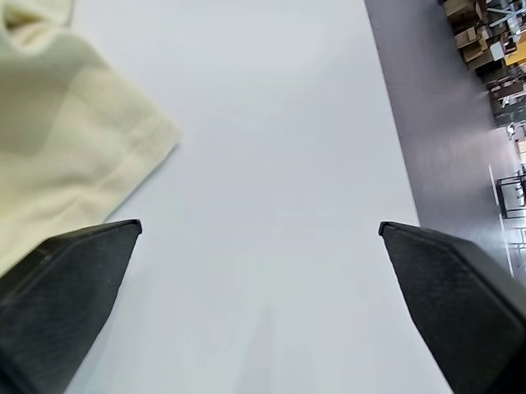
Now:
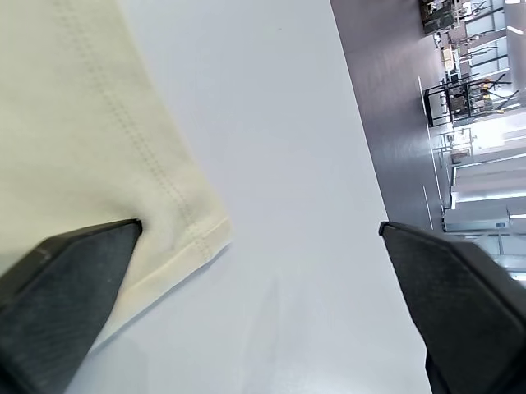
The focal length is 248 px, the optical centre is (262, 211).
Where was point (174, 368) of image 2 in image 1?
[235, 340]
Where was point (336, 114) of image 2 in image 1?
[386, 187]
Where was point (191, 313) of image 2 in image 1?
[253, 305]
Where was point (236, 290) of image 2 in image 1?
[285, 302]
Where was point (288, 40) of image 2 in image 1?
[349, 130]
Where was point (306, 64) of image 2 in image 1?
[363, 147]
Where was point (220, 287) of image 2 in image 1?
[274, 295]
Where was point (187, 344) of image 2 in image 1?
[246, 327]
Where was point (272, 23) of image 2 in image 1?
[339, 119]
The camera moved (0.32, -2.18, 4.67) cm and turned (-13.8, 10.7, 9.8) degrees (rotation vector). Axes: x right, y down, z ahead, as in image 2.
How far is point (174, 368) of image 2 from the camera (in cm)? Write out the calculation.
Match in image 1: (235, 340)
Lens distortion: small
Without the rotation = (235, 340) rotated by (13.8, -10.7, -9.8) degrees = (208, 280)
Disparity in y = 280 - 368 = -88 px
Pixels from centre = 280 - 211 = 69 px
Depth = (focal length * move down - pixels from centre * move ahead) / disparity = (248 * (-2.18) - 69 * 4.67) / (-88) = (-540.64 - 322.23) / (-88) = -862.87 / (-88) = 9.8 cm
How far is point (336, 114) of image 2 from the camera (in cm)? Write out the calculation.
Match in image 1: (386, 187)
Lens distortion: small
Without the rotation = (386, 187) rotated by (13.8, -10.7, -9.8) degrees = (327, 111)
Disparity in x = 327 - 336 = -9 px, too small to triangulate
Estimated depth ≈ 23.3 cm
